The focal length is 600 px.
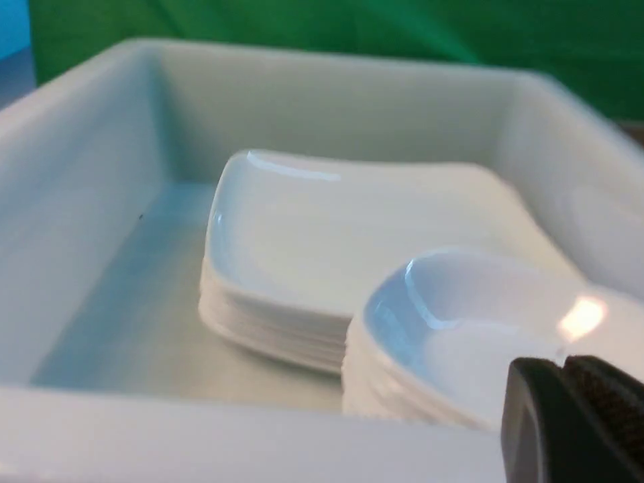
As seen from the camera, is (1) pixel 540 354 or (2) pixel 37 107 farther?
(2) pixel 37 107

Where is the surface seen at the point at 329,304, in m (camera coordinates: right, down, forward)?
(0.004, 0.038, 0.364)

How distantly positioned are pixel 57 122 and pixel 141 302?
0.14 m

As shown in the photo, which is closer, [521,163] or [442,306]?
[442,306]

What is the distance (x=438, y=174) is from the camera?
536mm

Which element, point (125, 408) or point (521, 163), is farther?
point (521, 163)

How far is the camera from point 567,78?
2.096ft

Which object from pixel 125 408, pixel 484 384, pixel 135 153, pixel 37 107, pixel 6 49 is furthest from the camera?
pixel 6 49

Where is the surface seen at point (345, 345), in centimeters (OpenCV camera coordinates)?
(1.3, 6.1, 35.1)

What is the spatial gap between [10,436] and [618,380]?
13.6 cm

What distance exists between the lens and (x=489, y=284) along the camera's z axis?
0.30 metres

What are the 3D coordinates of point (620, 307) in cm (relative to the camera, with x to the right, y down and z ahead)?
(13.4, 3.0, 27.3)

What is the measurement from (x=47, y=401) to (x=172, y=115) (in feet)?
1.56

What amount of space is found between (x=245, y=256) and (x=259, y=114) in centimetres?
23.8

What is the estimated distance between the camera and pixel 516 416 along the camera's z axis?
109 millimetres

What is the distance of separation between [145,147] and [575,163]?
36.7cm

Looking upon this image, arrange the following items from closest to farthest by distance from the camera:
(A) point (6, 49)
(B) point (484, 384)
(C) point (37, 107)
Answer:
1. (B) point (484, 384)
2. (C) point (37, 107)
3. (A) point (6, 49)

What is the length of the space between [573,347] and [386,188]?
26.3cm

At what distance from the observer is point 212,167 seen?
2.041 ft

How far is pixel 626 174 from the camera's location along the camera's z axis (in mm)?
371

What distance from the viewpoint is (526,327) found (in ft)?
0.95

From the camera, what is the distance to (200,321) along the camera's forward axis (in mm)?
431

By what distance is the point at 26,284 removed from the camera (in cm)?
36.3
